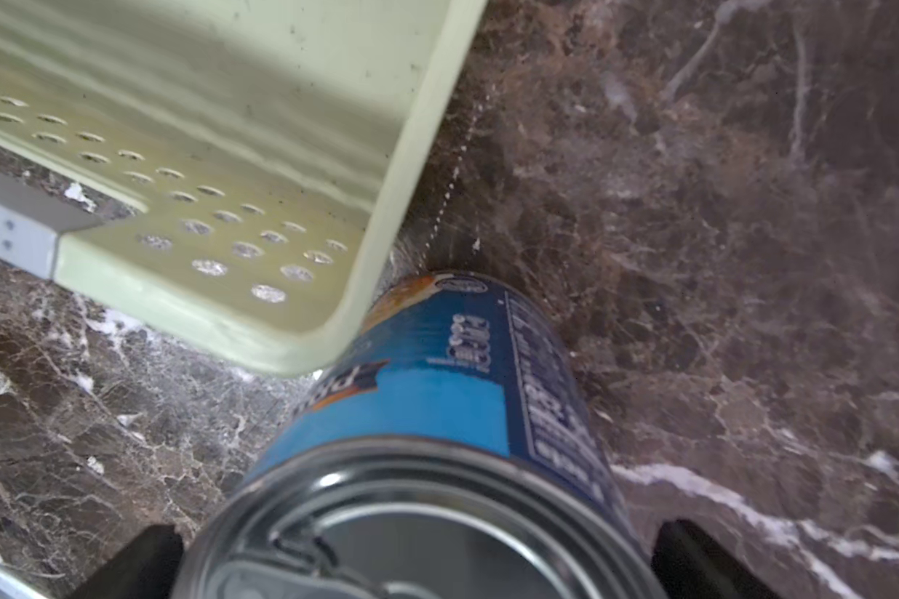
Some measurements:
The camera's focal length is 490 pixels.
how far ahead along the gripper direction is the basket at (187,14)
Answer:
12.9cm.
Relative to the gripper, how far over to the left or right is the basket?
Answer:
Left: 8.1cm.
